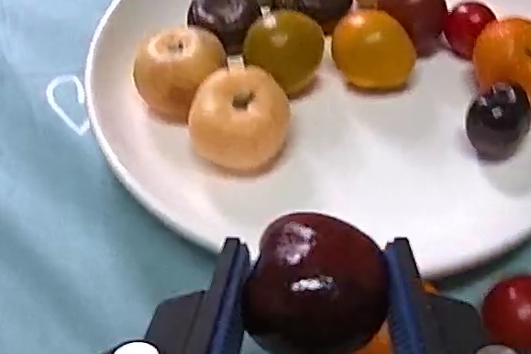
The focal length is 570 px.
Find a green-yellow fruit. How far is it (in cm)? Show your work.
Location: (283, 47)
Opposite edges: (255, 23), (317, 70)
Apparent span = sqrt((317 - 255)^2 + (70 - 23)^2) = 78 px
Real span: about 3.7 cm
Distance = focal length * real span / apparent span = 570 * 3.7 / 78 = 27.0 cm
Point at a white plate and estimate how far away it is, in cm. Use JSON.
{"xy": [370, 206], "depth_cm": 24.0}
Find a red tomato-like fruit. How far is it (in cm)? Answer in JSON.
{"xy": [521, 306], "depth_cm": 18.8}
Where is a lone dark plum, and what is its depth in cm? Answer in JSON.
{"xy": [500, 119], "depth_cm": 24.2}
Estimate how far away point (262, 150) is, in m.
0.236
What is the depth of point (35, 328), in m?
0.196
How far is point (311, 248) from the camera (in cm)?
11.1
